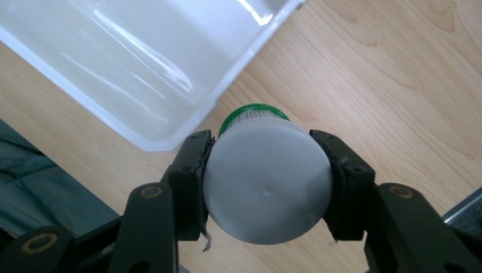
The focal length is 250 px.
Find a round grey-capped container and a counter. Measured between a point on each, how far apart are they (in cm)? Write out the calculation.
Round grey-capped container: pixel (267, 182), depth ≈ 8.1 cm
Counter: pixel (385, 80), depth ≈ 26.2 cm
Difference in the image plane ≈ 16.5 cm
Depth difference = 26.2 - 8.1 = 18.1 cm
Straight-line distance = √(difference in the image plane² + depth difference²) = √(16.5² + 18.1²) = 24.5 cm
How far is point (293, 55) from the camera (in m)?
0.258
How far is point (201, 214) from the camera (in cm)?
8.1
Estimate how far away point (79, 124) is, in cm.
28.2
